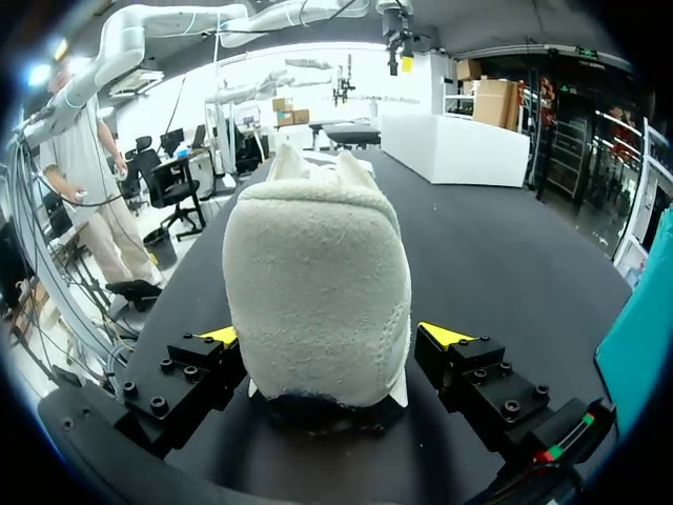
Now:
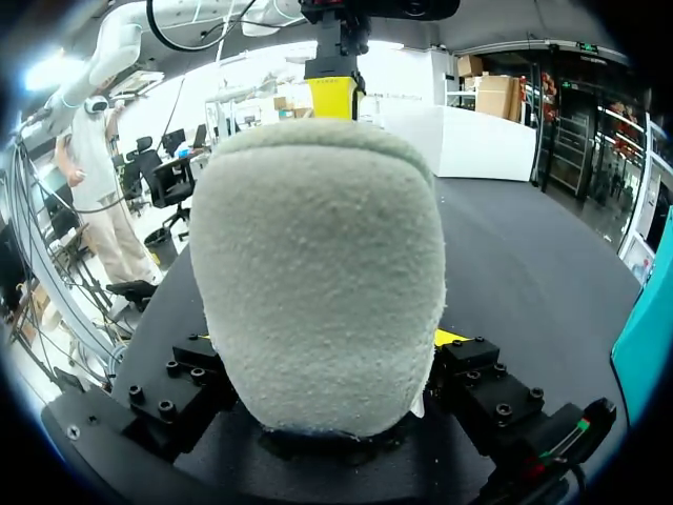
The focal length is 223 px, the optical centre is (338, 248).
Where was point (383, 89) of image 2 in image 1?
[381, 92]
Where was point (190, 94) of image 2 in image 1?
[190, 93]
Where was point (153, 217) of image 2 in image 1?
[151, 216]
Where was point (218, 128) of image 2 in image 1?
[217, 129]
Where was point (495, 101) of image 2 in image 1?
[493, 105]
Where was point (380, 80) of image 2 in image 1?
[378, 83]
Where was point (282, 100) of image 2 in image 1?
[281, 102]
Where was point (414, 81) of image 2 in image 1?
[413, 85]
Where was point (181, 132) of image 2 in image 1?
[180, 131]
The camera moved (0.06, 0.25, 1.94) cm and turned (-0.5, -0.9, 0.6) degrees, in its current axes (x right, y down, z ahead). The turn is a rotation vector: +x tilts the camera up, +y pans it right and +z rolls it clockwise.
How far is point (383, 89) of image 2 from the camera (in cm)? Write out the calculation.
Match in image 1: (381, 92)
Lens distortion: too large to triangulate
Depth ≈ 348.4 cm
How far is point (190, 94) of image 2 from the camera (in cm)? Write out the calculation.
Match in image 1: (190, 93)
Lens distortion: too large to triangulate
Depth ≈ 262.7 cm
